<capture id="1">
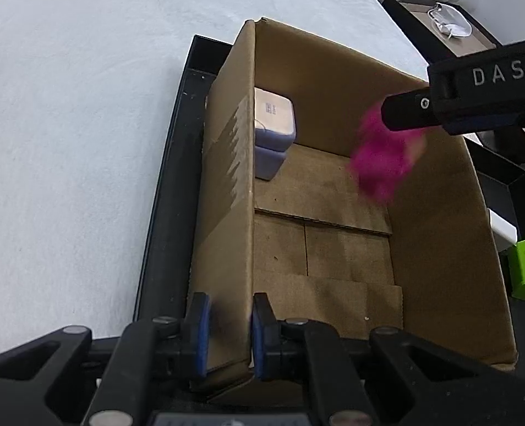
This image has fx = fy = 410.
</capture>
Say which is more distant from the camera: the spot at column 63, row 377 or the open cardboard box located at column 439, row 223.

The open cardboard box located at column 439, row 223

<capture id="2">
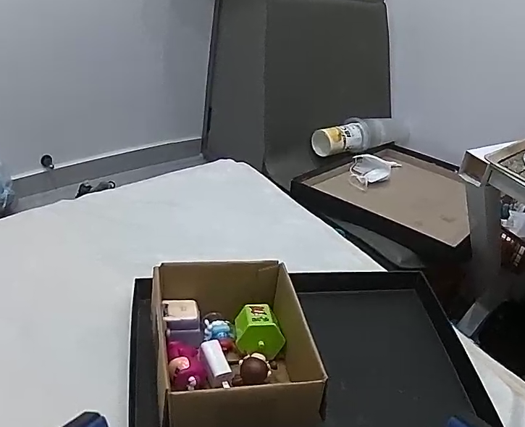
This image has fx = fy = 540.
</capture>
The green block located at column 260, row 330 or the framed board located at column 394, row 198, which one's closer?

The green block

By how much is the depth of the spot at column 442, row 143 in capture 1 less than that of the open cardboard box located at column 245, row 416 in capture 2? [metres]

0.219 meters

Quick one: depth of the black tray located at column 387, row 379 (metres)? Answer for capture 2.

0.623 meters

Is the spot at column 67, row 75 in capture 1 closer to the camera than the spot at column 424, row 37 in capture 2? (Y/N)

Y

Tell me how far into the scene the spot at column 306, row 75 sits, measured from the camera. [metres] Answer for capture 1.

0.258 meters

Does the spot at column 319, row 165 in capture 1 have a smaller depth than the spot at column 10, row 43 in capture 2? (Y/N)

Y

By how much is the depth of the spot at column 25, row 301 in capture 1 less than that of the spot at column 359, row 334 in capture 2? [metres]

0.497 meters

